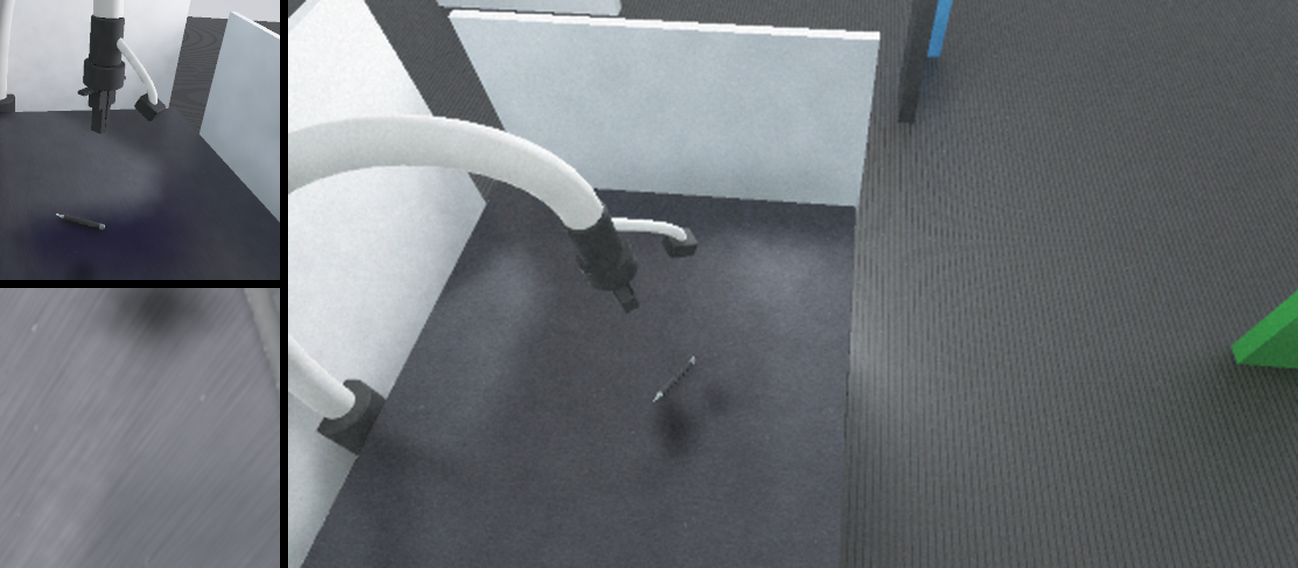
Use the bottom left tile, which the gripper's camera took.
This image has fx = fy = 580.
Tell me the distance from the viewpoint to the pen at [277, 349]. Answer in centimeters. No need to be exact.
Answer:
Roughly 23cm.
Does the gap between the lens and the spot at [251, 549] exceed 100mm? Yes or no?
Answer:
Yes
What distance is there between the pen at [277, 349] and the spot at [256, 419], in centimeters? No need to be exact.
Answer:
Just about 4cm.
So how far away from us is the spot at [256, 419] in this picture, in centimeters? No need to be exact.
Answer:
Around 25cm.
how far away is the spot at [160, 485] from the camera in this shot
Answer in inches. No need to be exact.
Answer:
Depth: 10in.
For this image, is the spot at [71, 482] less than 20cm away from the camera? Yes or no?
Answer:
No
